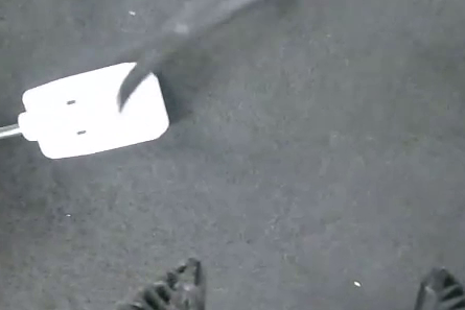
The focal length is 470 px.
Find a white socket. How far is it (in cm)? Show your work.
Location: (94, 112)
Edges: (21, 130), (162, 95)
Size in the image = sqrt((162 - 21)**2 + (130 - 95)**2) = 145 px
Actual size ~ 5.9 cm
Depth = focal length * actual size / size in the image = 470 * 5.9 / 145 = 19.1 cm
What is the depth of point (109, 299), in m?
0.238
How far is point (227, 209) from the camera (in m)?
0.216
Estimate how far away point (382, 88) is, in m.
0.192
